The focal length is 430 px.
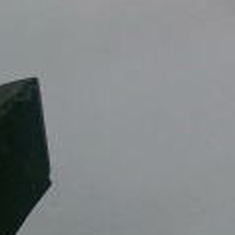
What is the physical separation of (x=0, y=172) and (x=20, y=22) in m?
0.22

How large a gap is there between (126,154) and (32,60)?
0.295 feet

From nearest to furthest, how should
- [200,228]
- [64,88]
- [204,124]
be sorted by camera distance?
[200,228] → [204,124] → [64,88]

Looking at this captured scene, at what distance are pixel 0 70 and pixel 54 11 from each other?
72 millimetres

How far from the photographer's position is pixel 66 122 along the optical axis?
215 mm

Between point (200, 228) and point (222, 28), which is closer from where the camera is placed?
point (200, 228)

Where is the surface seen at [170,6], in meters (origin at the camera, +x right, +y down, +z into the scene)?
(0.038, -0.080, 0.309)

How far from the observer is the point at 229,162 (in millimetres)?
191

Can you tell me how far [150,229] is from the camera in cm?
16.8

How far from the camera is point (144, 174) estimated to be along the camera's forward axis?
18.8cm

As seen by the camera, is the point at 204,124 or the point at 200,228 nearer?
the point at 200,228

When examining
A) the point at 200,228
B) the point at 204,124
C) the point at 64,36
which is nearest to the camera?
the point at 200,228

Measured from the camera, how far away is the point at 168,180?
18.5 cm

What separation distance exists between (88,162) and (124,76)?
0.215 ft

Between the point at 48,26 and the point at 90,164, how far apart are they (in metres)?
0.12

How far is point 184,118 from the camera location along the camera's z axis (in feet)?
0.70

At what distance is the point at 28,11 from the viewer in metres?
0.30

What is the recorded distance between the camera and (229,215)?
0.558ft

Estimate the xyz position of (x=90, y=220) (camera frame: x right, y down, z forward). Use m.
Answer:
(-0.009, 0.039, 0.173)

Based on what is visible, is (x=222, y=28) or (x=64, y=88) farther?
(x=222, y=28)

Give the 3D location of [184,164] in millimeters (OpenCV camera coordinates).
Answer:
(30, 21, 192)

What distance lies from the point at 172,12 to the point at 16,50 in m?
0.11

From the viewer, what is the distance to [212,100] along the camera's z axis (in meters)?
0.23
